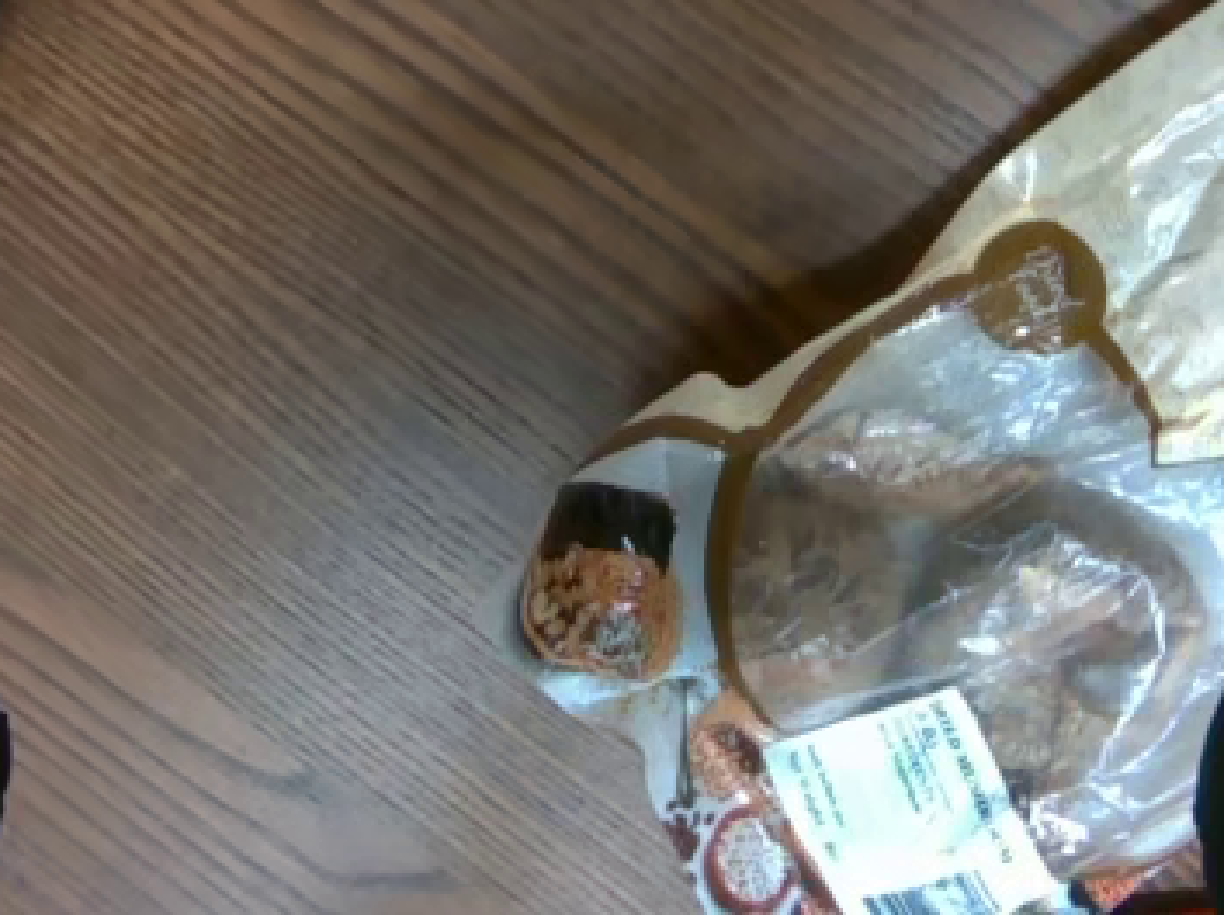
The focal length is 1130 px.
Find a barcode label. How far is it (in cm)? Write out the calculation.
Location: (906, 823)
Opposite edges: (818, 872), (1001, 780)
Size in pixels = √((1001 − 818)² + (872 − 780)²) = 205 px
True size ≈ 3.9 cm
Depth = focal length × true size / size in pixels = 1130 × 3.9 / 205 = 21.5 cm
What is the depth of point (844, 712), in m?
0.21
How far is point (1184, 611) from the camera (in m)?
0.19
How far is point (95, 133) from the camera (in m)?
0.24
